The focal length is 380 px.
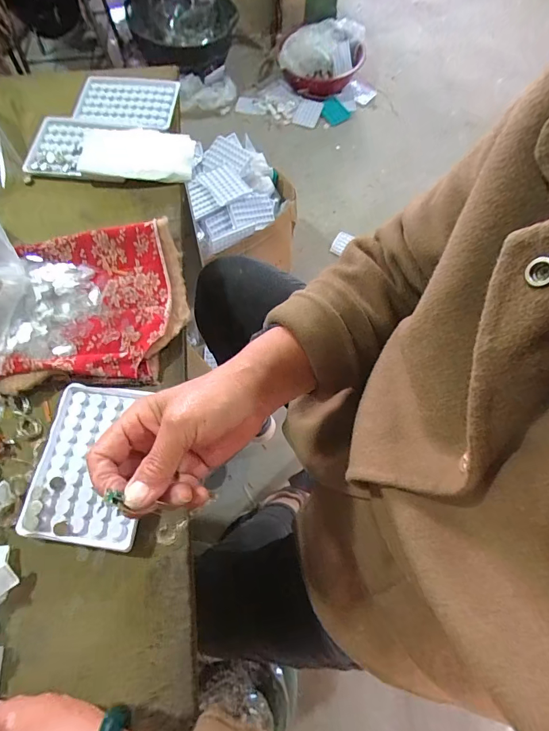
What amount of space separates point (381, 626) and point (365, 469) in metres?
0.234

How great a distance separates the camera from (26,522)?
297 millimetres

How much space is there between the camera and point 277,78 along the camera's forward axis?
1.518 metres

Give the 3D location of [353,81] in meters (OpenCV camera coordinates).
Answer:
(0.305, -1.113, 1.507)

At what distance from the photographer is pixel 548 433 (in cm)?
16.7

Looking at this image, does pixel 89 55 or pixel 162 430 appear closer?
pixel 162 430

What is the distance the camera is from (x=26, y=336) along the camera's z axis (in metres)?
0.350

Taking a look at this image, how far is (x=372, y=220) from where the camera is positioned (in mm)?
1357

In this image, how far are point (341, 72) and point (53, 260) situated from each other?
1.567m

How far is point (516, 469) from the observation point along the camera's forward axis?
185 millimetres

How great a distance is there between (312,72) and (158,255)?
146.9cm

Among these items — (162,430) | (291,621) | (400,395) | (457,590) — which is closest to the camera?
(457,590)

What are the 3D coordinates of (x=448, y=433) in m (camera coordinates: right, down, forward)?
(0.101, 0.040, 0.228)

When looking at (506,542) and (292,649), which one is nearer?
(506,542)

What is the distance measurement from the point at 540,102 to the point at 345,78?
5.406 ft

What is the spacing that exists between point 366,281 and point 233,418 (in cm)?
16.8

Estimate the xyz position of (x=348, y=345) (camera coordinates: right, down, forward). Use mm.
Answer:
(60, -16, 313)

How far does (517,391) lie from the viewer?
0.171 m

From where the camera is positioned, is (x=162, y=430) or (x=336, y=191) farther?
(x=336, y=191)

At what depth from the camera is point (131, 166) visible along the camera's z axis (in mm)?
439

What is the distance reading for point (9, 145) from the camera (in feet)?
1.470

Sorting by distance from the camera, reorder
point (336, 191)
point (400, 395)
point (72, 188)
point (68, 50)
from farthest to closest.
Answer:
point (68, 50) → point (336, 191) → point (72, 188) → point (400, 395)

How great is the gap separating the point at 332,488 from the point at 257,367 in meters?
0.174
